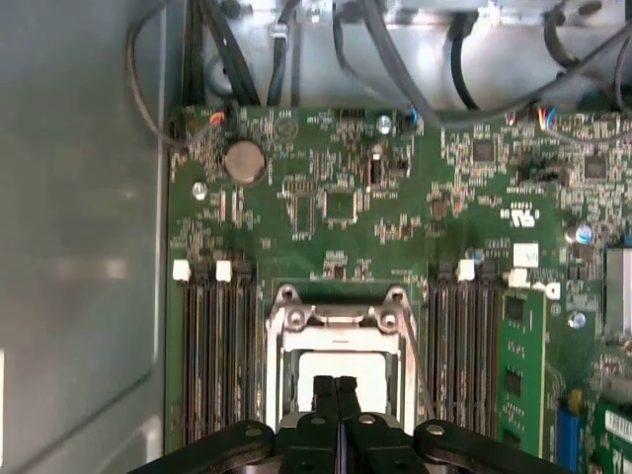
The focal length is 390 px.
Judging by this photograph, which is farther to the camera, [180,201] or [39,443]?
[180,201]

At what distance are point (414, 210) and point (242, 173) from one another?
0.089 meters

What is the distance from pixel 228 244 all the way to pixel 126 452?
103mm

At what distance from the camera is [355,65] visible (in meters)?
0.217

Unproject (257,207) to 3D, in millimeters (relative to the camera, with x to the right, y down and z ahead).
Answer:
(-29, -17, 202)

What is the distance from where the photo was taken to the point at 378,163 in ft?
0.623

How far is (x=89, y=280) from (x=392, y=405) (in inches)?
5.89

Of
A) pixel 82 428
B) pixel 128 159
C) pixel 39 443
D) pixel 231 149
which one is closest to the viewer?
pixel 39 443

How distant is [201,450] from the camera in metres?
0.096

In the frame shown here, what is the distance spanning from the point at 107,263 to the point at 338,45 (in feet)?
0.539

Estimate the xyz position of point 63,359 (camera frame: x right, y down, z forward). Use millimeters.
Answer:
(-80, 38, 125)

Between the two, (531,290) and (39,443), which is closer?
(39,443)

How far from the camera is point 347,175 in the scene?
20.2cm

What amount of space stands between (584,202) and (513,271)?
61mm

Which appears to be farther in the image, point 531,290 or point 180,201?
point 180,201

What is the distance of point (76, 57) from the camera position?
0.426 ft

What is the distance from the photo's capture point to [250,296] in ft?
0.650

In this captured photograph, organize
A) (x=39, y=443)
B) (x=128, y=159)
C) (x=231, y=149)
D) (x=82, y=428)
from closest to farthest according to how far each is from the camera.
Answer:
(x=39, y=443) → (x=82, y=428) → (x=128, y=159) → (x=231, y=149)

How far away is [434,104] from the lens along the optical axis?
21.4cm

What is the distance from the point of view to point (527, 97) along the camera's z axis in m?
0.192

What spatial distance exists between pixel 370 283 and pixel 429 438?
0.335 ft

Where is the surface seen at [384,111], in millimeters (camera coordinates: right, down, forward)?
(37, -67, 202)

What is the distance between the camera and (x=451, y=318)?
19.7cm
